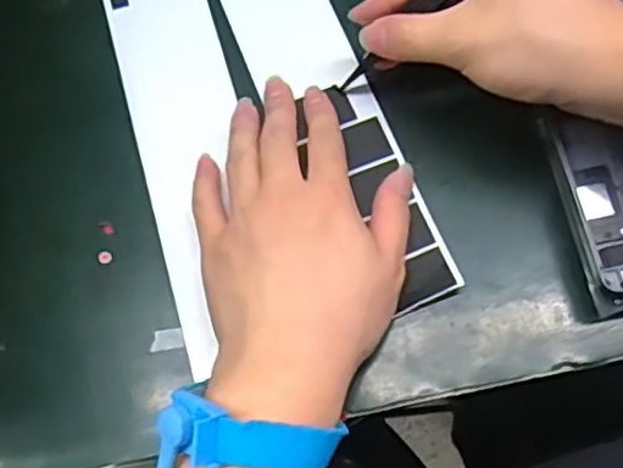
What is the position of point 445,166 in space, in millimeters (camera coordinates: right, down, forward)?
(70, -35, 375)

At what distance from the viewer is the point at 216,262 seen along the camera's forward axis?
13.35 inches

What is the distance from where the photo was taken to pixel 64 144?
396 millimetres

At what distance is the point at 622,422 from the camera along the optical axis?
0.48 meters

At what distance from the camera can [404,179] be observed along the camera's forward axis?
363mm

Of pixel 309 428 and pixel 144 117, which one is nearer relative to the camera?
pixel 309 428

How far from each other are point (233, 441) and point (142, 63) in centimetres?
22.7

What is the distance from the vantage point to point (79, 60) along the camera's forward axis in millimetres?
417

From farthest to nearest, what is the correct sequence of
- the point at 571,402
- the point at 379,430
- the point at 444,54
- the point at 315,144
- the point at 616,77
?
the point at 379,430 → the point at 571,402 → the point at 315,144 → the point at 444,54 → the point at 616,77

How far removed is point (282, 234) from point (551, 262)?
13.3cm

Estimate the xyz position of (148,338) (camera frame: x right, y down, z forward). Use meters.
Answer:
(-0.079, 0.051, 0.358)

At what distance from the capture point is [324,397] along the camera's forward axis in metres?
0.30

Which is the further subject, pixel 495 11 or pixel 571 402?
pixel 571 402

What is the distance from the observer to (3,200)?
0.38 m

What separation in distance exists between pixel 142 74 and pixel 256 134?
0.281 feet

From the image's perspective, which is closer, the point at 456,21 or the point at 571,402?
the point at 456,21

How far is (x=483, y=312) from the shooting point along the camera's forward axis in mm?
347

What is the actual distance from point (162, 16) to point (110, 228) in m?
0.13

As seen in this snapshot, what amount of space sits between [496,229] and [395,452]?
268mm

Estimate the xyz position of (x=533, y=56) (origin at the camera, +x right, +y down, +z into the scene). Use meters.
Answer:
(0.091, -0.073, 0.297)

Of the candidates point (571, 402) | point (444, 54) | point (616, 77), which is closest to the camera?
point (616, 77)

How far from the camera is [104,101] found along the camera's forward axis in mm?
406

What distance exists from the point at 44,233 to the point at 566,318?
0.26 meters
